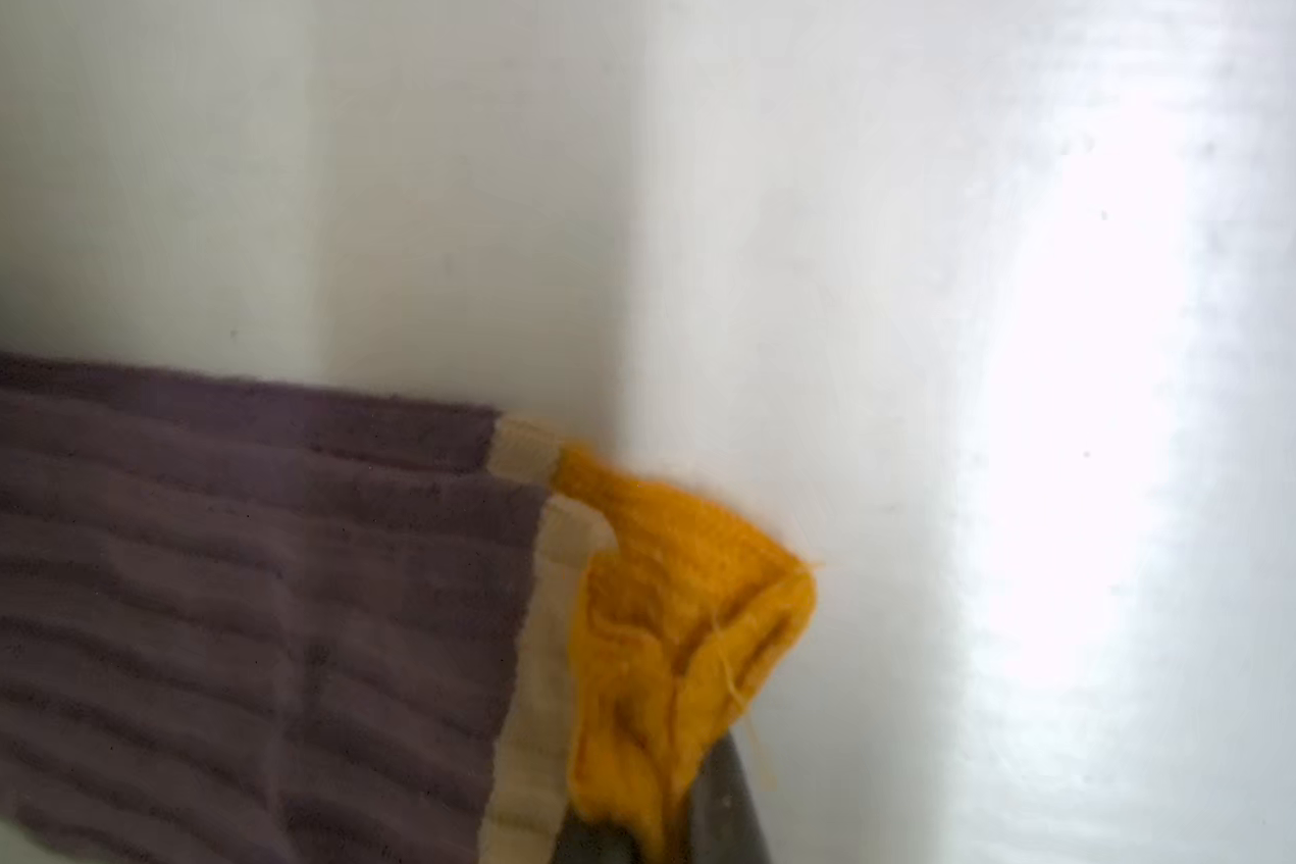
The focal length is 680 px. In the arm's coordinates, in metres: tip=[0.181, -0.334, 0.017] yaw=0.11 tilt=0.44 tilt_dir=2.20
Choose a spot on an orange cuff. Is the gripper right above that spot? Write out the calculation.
Orange cuff: at (679, 591)
Going straight down, the gripper lands at: (656, 770)
Gap right in the image ≈ 0.004 m
Gap up in the image ≈ 0.026 m
Image right, in the arm's axes = (cos(yaw), sin(yaw)) = (cos(0.11), sin(0.11)) = (0.994, 0.110)
Image up, in the arm's axes = (-sin(yaw), cos(yaw)) = (-0.110, 0.994)
Move = gap right * image right + gap up * image up = 0.004 * (0.994, 0.110) + 0.026 * (-0.110, 0.994) = (0.001, 0.026) m
Goal = tip + move = (0.181, -0.334) + (0.001, 0.026) = (0.182, -0.308) m
Distance to move = sqrt(0.001^2 + 0.026^2) = 0.026 m
Lined up (within 0.02 m)? 0.026 >= 0.02, so no
